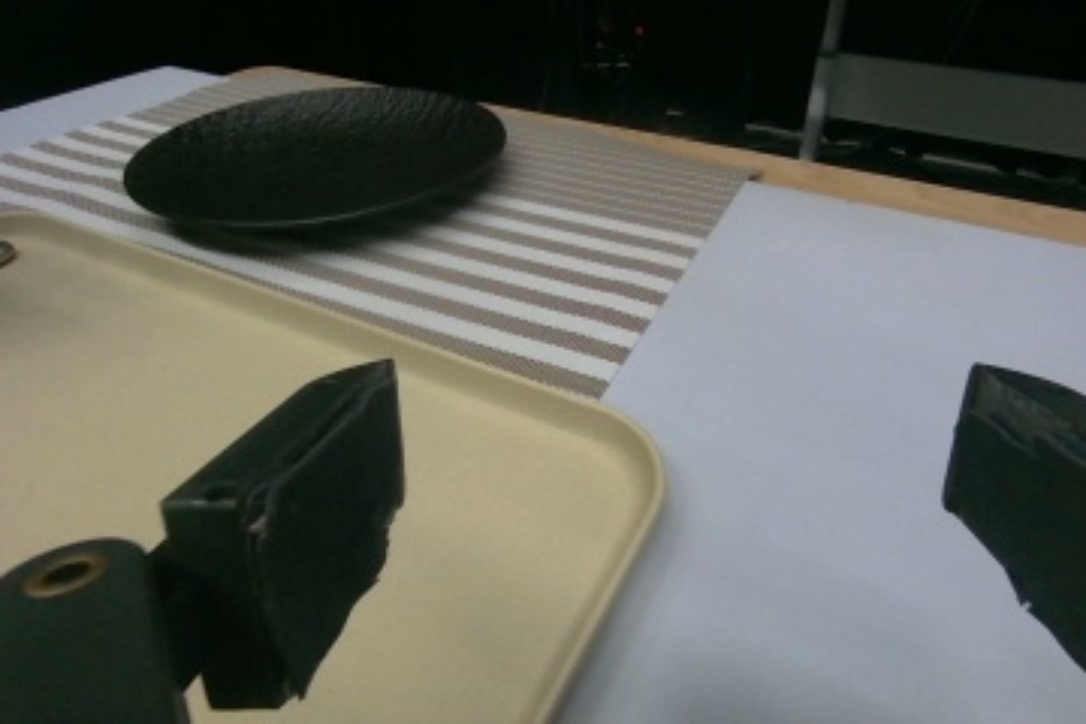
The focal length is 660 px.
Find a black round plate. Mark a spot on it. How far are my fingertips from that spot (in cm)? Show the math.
Where the fingertips would meet: at (659, 411), depth ≈ 11.2 cm
Black round plate: at (315, 158), depth ≈ 40.2 cm
Ahead = object depth - fingertip depth = 40.2 - 11.2 = 29.0 cm
Right of the fingertips ≈ -18.8 cm
Down from the fingertips ≈ -13.4 cm
Distance = √(ahead² + right² + down²) = √(29.0² + (-18.8)² + (-13.4)²) = 37.1 cm
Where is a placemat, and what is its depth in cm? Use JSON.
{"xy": [523, 273], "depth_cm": 31.7}
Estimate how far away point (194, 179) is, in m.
0.365
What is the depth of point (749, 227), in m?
0.353
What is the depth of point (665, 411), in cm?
24.3
